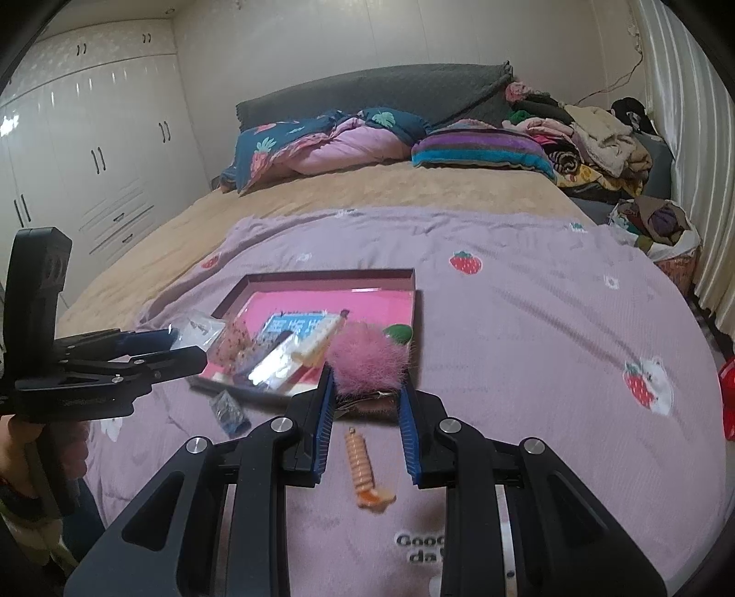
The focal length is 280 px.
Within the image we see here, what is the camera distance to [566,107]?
45.11 inches

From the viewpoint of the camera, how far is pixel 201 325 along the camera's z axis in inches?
7.61

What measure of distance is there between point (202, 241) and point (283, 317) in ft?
2.065

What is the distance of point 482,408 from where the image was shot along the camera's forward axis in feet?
0.834

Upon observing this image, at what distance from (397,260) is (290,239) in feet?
0.909

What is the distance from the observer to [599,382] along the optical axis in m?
0.233

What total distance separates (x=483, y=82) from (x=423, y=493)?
2.166m

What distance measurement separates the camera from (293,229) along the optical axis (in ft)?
2.208

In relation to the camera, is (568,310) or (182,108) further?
(182,108)

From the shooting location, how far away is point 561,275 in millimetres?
389

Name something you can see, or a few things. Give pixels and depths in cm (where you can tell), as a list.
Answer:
- orange spiral hair tie (364, 468)
- fluffy pink pom-pom hair clip (367, 356): 10.9 cm

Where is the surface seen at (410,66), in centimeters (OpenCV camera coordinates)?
(32.8, -170.4, 149.9)

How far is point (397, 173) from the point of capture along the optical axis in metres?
1.048

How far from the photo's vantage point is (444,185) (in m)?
0.856

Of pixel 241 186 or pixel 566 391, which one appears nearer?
pixel 566 391

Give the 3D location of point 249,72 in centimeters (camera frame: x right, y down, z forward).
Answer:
(-101.4, -200.8, 170.3)

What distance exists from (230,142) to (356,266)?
254.3 centimetres

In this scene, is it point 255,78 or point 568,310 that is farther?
point 255,78
